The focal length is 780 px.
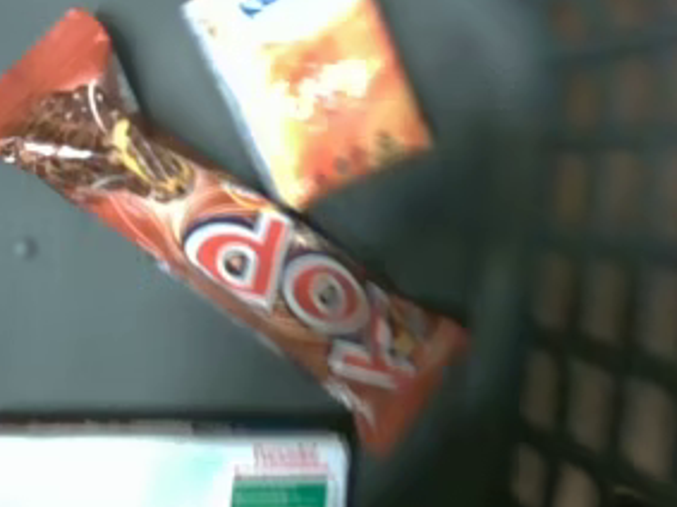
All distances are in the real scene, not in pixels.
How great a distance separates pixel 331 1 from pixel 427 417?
0.15 metres

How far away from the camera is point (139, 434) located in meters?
0.24

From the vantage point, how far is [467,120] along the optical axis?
0.29 m

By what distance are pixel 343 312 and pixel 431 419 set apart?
63 mm

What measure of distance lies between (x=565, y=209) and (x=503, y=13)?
0.238ft

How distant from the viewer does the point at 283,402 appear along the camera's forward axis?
0.27m

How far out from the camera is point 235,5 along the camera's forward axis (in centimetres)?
23.4

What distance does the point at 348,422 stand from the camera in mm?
280

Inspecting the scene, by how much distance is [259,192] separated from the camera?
0.26 meters

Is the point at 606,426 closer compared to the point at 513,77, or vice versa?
the point at 606,426

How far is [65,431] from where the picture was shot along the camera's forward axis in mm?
236

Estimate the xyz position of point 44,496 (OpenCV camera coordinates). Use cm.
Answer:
(-9.1, 7.5, 22.9)

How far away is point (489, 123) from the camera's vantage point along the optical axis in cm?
29.1

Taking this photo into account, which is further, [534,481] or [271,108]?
[534,481]

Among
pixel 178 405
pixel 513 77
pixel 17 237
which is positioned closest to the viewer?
pixel 17 237

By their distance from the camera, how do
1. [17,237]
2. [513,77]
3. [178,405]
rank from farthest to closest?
[513,77], [178,405], [17,237]

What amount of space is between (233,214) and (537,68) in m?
0.13

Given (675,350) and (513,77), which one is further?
(513,77)

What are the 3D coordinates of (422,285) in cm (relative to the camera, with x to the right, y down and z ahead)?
(2.9, 1.2, 28.8)

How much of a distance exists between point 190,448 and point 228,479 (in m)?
0.02

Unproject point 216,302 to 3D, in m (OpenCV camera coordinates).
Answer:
(-0.040, 0.016, 0.251)

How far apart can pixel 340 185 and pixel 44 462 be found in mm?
134

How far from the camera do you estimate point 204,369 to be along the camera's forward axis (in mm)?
261
